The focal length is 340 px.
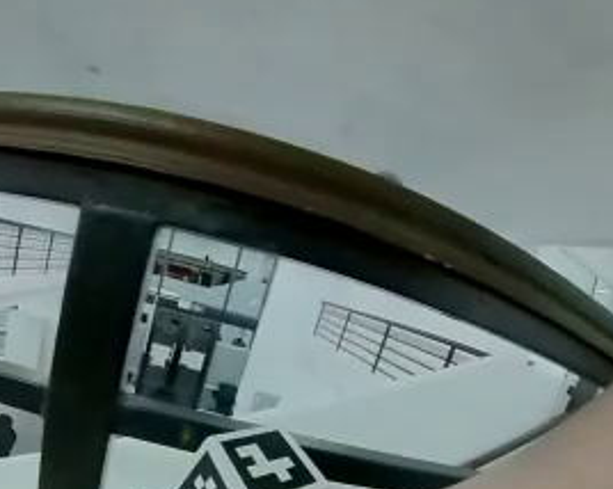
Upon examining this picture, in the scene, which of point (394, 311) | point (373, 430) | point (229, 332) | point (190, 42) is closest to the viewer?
point (373, 430)

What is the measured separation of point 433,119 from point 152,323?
674.5 cm

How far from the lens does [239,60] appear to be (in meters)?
4.134

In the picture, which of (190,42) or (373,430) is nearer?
(373,430)

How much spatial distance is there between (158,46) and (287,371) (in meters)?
6.913

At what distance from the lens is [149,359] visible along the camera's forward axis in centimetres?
728.1

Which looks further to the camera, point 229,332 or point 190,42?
point 229,332

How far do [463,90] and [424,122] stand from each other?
0.770 meters

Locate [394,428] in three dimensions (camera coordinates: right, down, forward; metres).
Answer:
(0.583, 1.046, 1.938)

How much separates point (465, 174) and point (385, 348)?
2591 mm

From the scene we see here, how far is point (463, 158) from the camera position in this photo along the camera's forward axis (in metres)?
4.620

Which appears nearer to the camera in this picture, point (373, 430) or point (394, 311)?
point (373, 430)

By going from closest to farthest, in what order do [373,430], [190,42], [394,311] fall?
[373,430] → [190,42] → [394,311]

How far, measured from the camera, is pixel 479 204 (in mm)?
4220

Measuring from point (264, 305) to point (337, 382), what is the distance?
2.741 meters

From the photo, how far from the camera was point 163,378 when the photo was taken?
23.961 ft

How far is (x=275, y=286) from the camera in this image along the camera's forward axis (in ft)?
27.033

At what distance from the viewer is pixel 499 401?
218.2 centimetres

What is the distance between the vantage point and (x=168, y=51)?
398.2 centimetres

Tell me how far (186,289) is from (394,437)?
22.139 ft

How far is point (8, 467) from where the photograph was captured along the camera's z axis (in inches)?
49.20

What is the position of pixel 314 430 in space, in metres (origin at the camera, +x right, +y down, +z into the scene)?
(0.094, 1.024, 1.800)

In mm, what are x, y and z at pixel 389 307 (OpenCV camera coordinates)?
(1395, 985, 5911)
